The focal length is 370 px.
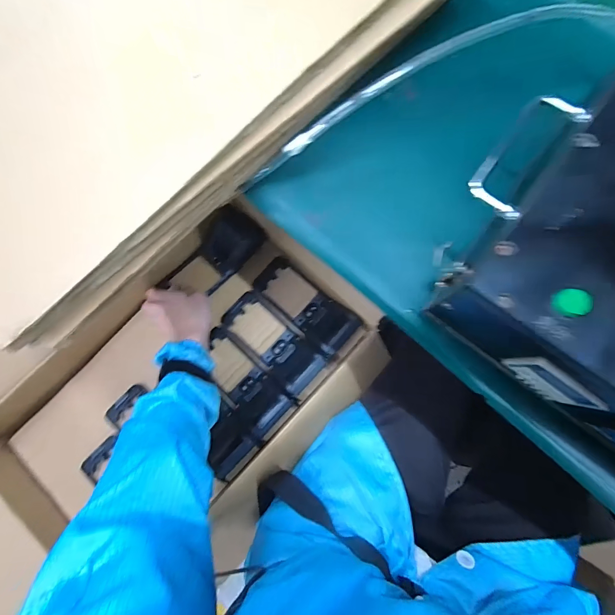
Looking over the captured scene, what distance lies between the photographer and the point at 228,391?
1.887ft

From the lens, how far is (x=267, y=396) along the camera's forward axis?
0.568 m

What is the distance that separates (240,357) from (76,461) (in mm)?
323

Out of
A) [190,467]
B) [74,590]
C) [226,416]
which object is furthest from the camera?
[226,416]

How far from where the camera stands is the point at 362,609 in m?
0.276

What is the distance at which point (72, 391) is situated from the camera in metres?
0.610

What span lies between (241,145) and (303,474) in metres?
0.419

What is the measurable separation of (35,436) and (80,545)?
1.367 ft

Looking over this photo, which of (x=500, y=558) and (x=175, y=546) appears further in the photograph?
(x=500, y=558)

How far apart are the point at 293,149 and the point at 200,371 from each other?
0.288m

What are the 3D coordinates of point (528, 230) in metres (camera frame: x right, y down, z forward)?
(0.132, -0.046, 0.219)

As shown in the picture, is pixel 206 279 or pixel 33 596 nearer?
pixel 33 596

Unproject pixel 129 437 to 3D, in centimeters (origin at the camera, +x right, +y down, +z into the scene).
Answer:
(-18.4, 13.4, 37.8)

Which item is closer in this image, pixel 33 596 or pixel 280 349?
pixel 33 596

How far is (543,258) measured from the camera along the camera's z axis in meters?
0.215

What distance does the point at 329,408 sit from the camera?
560 millimetres

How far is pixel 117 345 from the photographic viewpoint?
2.027ft

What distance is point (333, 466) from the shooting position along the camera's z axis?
48.1 centimetres

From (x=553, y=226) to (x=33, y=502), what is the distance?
27.53 inches

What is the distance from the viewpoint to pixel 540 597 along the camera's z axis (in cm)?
40.9

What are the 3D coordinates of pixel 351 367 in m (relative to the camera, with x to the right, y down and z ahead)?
(0.065, 0.087, 0.537)

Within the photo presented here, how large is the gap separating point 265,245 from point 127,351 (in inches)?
11.42

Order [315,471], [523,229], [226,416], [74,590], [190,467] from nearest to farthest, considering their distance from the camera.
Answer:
[523,229]
[74,590]
[190,467]
[315,471]
[226,416]
